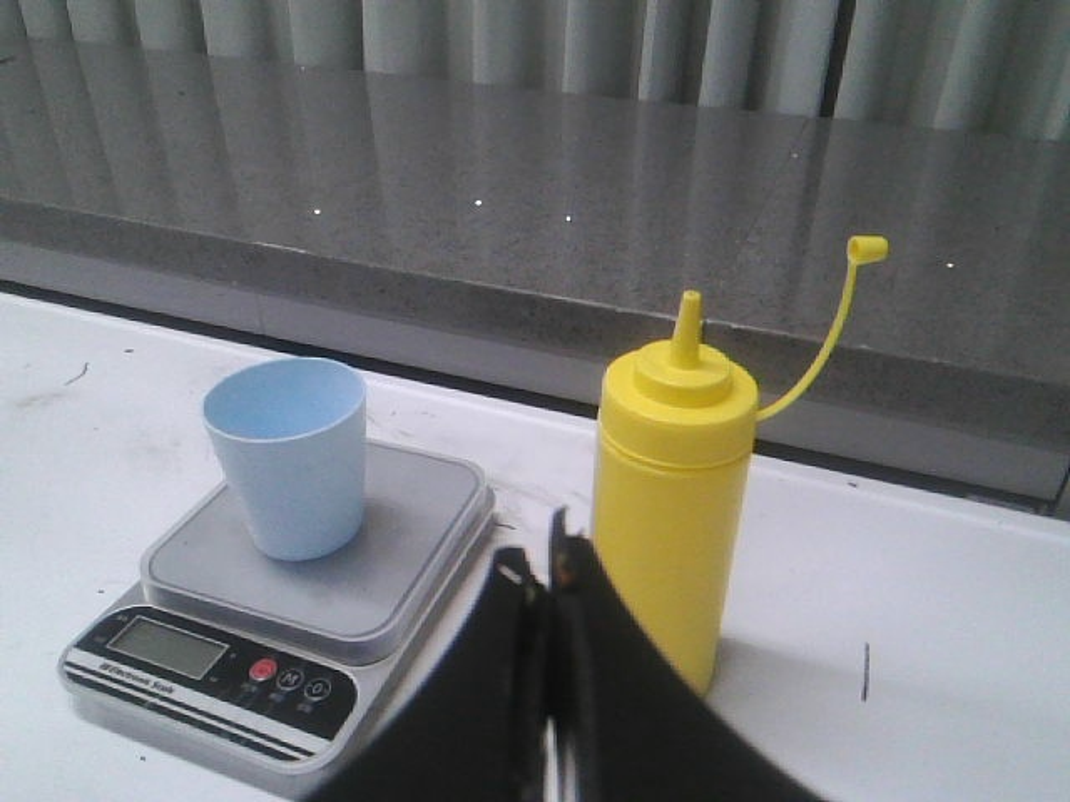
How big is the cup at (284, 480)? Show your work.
True span: about 10.0 cm
Endpoints: (284, 358), (284, 558)
Apparent span = 558 - 358 = 200 px
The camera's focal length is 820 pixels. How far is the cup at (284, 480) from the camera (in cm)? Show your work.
Distance from the camera = focal length * true span / apparent span = 820 * 10.0 / 200 = 41.0 cm
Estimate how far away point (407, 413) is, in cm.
60.6
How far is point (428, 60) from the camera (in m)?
1.22
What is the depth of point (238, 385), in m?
0.41
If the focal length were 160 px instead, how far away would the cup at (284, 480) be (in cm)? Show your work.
Distance from the camera = focal length * true span / apparent span = 160 * 10.0 / 200 = 8.0 cm
